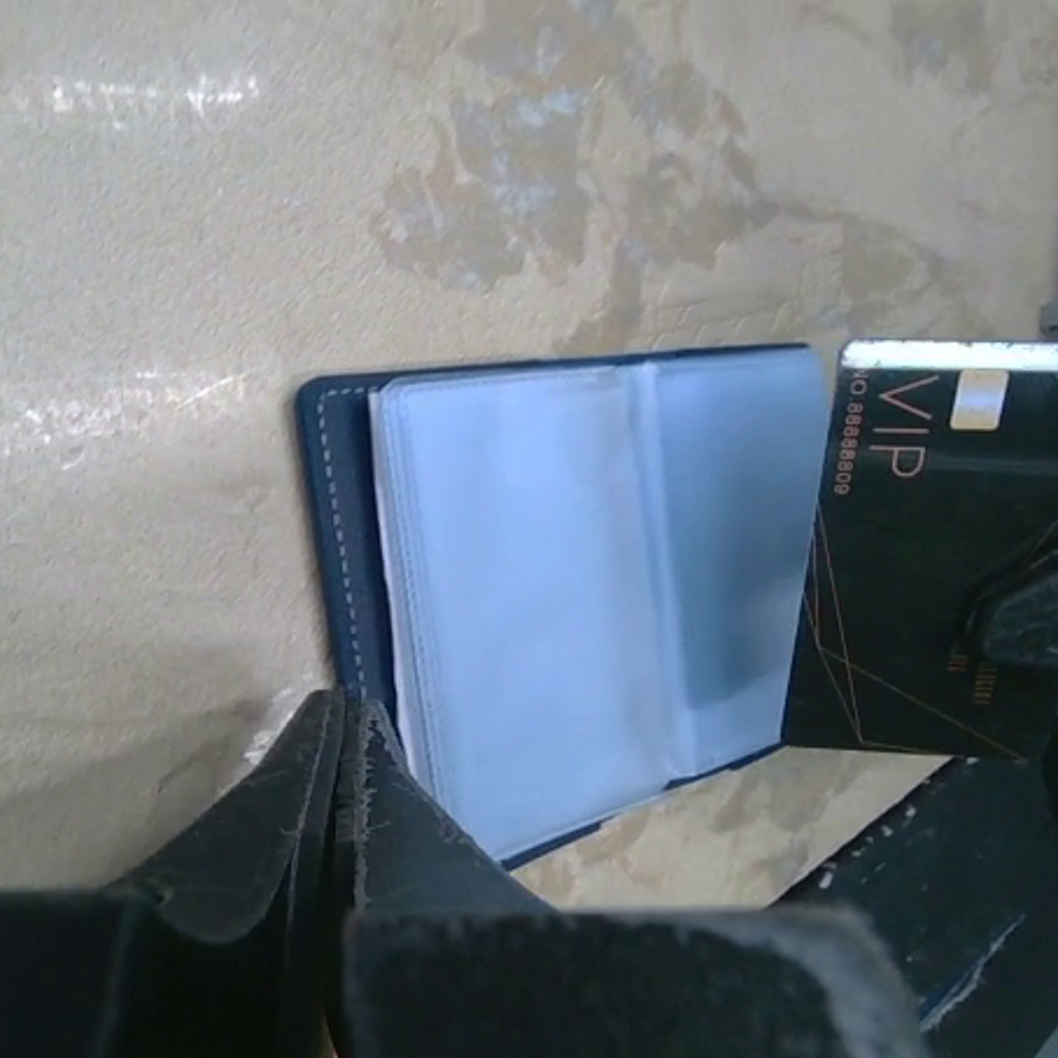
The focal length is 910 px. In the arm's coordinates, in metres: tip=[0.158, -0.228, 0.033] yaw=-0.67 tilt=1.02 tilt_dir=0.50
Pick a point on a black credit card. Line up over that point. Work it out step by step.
Black credit card: pixel (940, 560)
Going straight down, the gripper lands at: (293, 707)
Error right in the image ~ 0.111 m
Error up in the image ~ 0.028 m
Image right, in the arm's axes = (cos(yaw), sin(yaw)) = (cos(-0.67), sin(-0.67)) = (0.784, -0.621)
Image up, in the arm's axes = (-sin(yaw), cos(yaw)) = (0.621, 0.784)
Move = error right * image right + error up * image up = 0.111 * (0.784, -0.621) + 0.028 * (0.621, 0.784) = (0.104, -0.047) m
New position = tip + move = (0.158, -0.228) + (0.104, -0.047) = (0.262, -0.275) m
Length of the move = sqrt(0.104**2 + (-0.047)**2) = 0.114 m
Already lined up (within 0.02 m)? 0.114 >= 0.02, so no
